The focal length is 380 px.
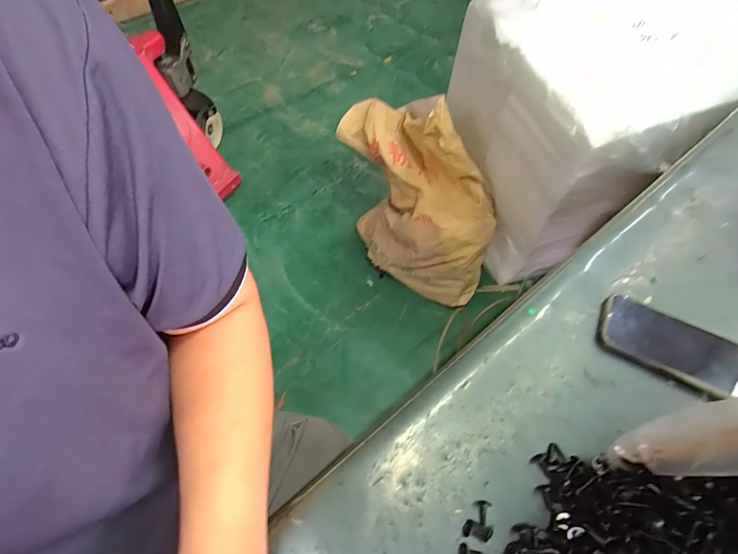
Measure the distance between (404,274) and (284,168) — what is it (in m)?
0.713

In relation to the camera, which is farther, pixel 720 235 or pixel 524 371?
pixel 720 235

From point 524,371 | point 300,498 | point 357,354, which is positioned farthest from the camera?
point 357,354

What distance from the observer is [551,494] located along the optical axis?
33.7 cm

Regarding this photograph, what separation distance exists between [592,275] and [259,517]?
0.422 metres

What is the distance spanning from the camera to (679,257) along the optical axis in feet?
1.566

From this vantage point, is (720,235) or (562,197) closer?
(720,235)

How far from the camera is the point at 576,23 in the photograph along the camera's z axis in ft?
3.216

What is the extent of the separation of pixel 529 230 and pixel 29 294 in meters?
1.200

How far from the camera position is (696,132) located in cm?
78.3

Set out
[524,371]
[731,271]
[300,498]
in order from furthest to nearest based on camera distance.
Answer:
[731,271] > [524,371] > [300,498]

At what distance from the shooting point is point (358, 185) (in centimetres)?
156.3

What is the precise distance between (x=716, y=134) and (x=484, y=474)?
68.0cm

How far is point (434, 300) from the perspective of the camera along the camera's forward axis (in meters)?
1.290

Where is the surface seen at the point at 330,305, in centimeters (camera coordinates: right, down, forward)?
(-12.8, 9.6, 127.5)

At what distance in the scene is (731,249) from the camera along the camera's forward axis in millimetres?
488

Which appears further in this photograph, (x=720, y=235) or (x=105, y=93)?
(x=720, y=235)

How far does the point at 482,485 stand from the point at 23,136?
38.6cm

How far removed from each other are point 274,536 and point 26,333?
0.253 m

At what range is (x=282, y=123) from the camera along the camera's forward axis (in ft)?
5.870

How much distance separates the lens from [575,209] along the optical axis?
1005 millimetres

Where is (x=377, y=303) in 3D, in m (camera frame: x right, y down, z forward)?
(0.031, 0.092, 1.324)

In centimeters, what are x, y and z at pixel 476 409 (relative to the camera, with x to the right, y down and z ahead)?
(10.6, 13.1, 37.8)
